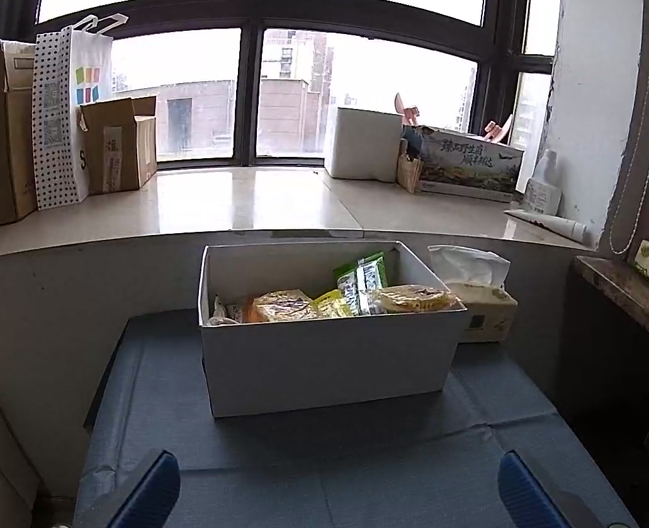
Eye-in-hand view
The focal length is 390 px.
[request] Let me know the depth of the spot at 612,380. Measure in centimeters.
[reply] I'd estimate 95.4 cm.
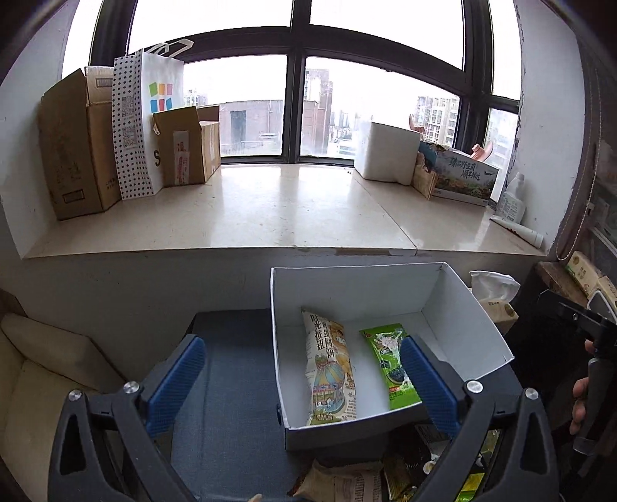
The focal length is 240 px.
[request] Let me know the depth of the spot at 255,140. Measure in centimeters.
[reply] I'd estimate 74.5 cm.
